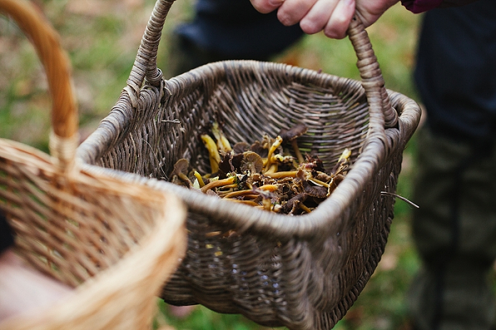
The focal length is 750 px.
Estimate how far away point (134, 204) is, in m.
0.55
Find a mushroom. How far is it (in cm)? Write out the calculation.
Pixel: (292, 138)
Edge pixels: (292, 126), (299, 163)
Apparent span = √((299 − 292)² + (163 − 126)²) = 38 px
Actual span ≈ 3.8 cm
Depth = focal length × actual span ÷ apparent span = 750 × 3.8 ÷ 38 = 75.0 cm
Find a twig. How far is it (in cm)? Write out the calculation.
Pixel: (400, 198)
Edge pixels: (380, 191), (418, 206)
Apparent span = √((418 − 380)² + (206 − 191)²) = 41 px
Actual span ≈ 3.6 cm
Depth = focal length × actual span ÷ apparent span = 750 × 3.6 ÷ 41 = 65.9 cm
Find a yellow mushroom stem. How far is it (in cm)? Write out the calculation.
Pixel: (212, 152)
Edge pixels: (206, 134), (217, 171)
Apparent span = √((217 − 206)² + (171 − 134)²) = 39 px
Actual span ≈ 3.9 cm
Depth = focal length × actual span ÷ apparent span = 750 × 3.9 ÷ 39 = 75.0 cm
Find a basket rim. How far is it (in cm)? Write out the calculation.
Pixel: (273, 218)
Edge pixels: (82, 161), (402, 147)
Apparent span = √((402 − 82)² + (161 − 147)²) = 320 px
Actual span ≈ 24.7 cm
Depth = focal length × actual span ÷ apparent span = 750 × 24.7 ÷ 320 = 57.9 cm
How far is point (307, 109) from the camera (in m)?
0.80
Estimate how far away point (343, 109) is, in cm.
77.8
